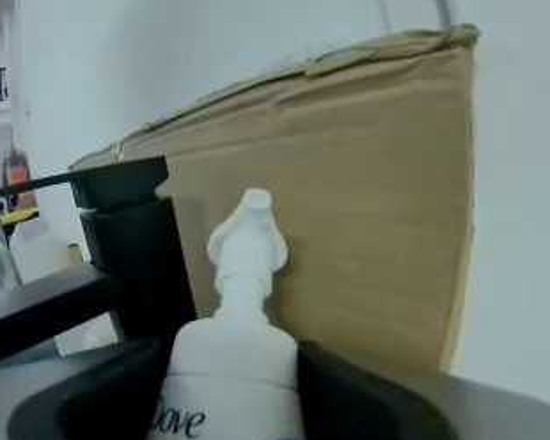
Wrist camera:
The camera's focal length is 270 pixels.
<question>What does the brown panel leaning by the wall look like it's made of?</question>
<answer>Corrugated cardboard.</answer>
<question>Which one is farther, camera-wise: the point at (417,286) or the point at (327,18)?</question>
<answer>The point at (327,18).</answer>
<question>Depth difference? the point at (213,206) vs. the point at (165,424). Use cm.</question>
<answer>Approx. 11.0 centimeters.</answer>
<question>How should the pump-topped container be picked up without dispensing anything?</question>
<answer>Grip its body, don't press the pump.</answer>
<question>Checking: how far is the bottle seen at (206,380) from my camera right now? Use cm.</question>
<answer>Approx. 7.1 centimeters.</answer>
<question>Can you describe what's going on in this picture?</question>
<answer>A white Dove pump bottle sits between dark gripper fingers in front of a worn sheet of brown cardboard. The cardboard stands against a pale wall, with black bar-like parts on the left. A few partly hidden items, including something red and something yellow, can be seen at the far left edge.</answer>
